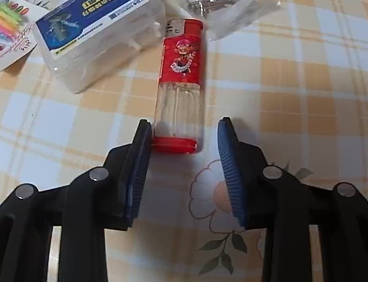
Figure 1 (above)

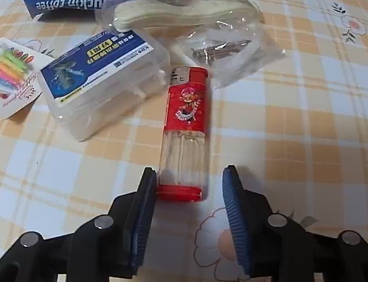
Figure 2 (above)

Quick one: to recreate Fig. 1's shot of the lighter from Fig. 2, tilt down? yes
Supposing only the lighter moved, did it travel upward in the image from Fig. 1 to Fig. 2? no
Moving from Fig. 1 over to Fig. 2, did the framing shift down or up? up
